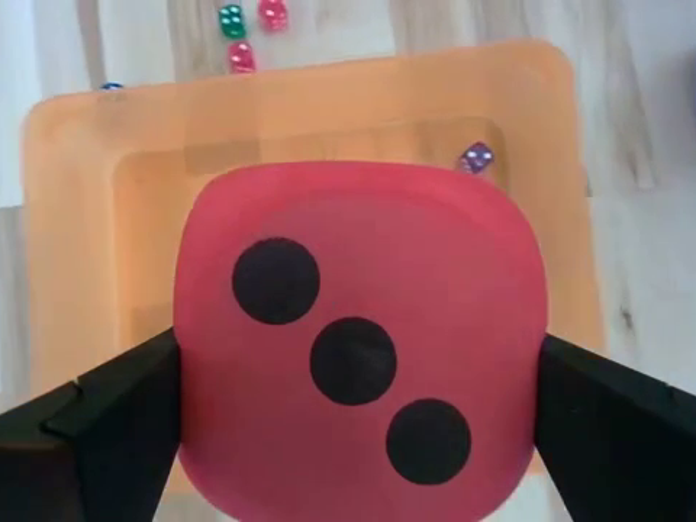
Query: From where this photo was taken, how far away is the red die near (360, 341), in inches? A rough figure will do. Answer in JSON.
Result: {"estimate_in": 4}
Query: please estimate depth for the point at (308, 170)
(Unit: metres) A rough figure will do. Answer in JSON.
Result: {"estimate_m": 0.09}
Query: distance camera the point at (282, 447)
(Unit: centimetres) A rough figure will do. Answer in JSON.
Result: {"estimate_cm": 9}
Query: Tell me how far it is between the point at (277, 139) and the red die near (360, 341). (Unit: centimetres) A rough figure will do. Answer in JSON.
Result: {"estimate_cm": 21}
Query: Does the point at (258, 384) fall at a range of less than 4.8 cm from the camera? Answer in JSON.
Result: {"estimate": false}
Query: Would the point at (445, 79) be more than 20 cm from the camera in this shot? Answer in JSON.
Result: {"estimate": true}
